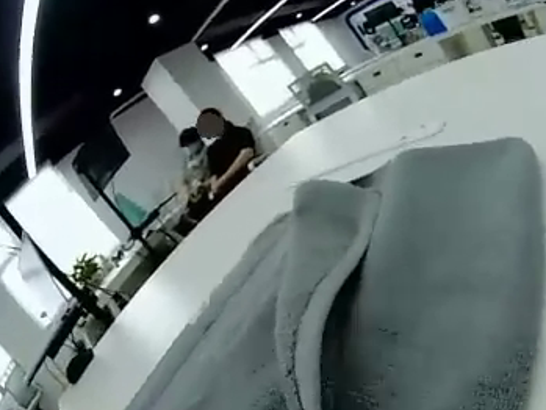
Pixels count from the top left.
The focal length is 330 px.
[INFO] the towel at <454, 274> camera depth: 6 in
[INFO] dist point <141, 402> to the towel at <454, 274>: 12 in
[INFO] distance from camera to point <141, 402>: 11 in
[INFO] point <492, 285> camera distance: 5 in
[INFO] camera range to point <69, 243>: 128 in
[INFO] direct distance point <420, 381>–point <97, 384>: 21 in
